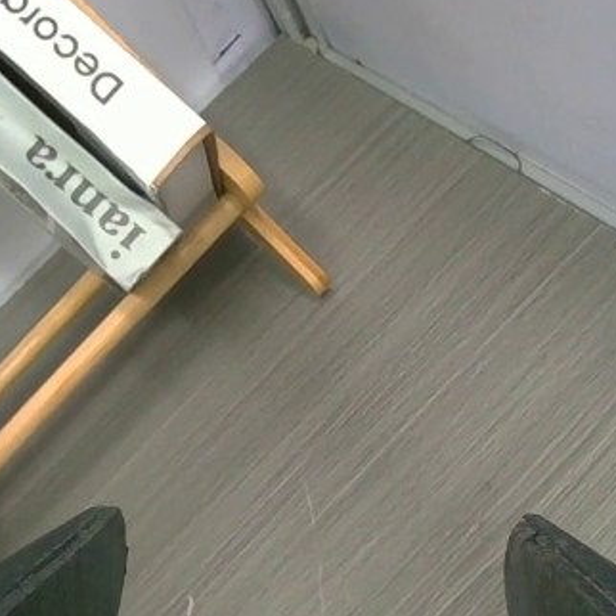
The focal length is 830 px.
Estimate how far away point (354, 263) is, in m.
0.538
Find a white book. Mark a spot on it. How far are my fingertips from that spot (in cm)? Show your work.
Where the fingertips would meet: pixel (310, 530), depth ≈ 14.9 cm
White book: pixel (142, 127), depth ≈ 37.7 cm
Forward = object depth − fingertip depth = 37.7 − 14.9 = 22.8 cm
Right of the fingertips ≈ -8.1 cm
Down from the fingertips ≈ -15.6 cm
Distance = √(forward² + right² + down²) = √(22.8² + (-8.1)² + (-15.6)²) = 28.8 cm
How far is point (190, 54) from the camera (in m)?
0.634
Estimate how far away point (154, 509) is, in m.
0.518
